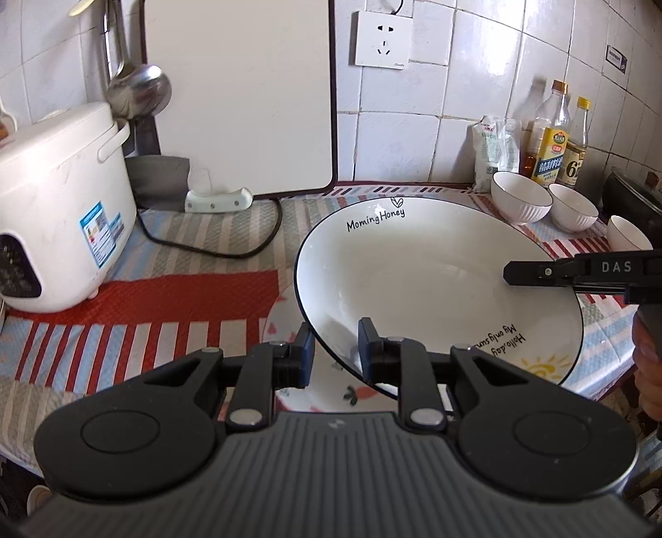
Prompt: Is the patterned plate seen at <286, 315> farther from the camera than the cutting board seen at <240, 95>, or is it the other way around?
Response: The cutting board

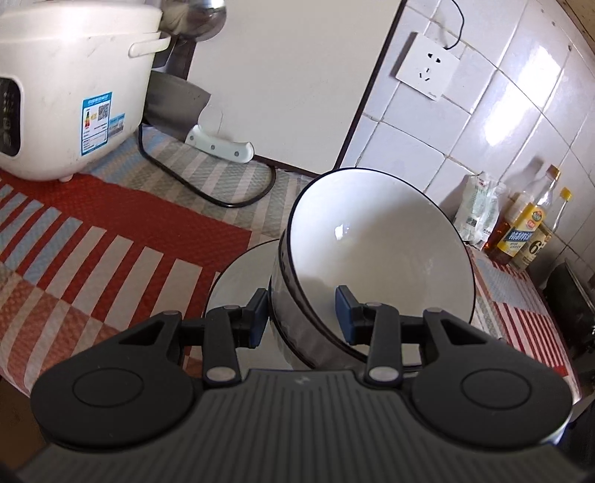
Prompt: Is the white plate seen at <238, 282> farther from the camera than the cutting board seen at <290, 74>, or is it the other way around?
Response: The cutting board

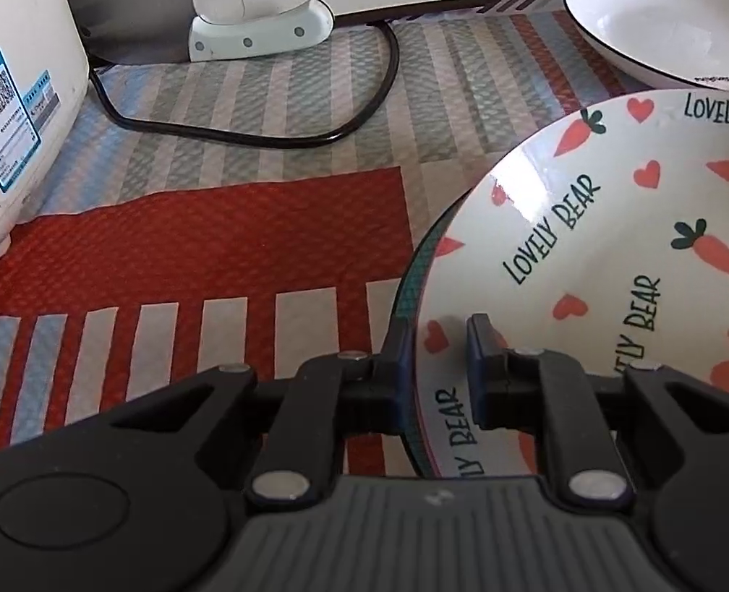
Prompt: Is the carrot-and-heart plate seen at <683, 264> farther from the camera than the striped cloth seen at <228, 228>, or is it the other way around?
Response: The striped cloth

